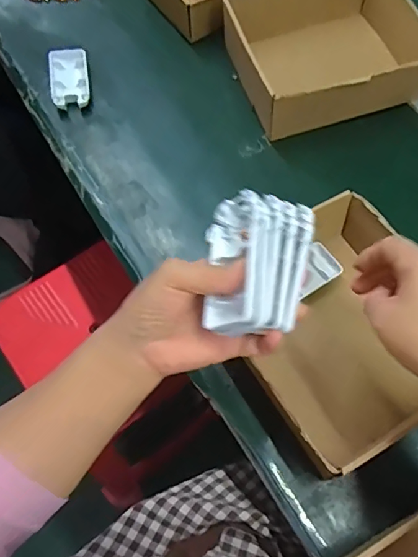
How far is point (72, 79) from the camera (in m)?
0.604
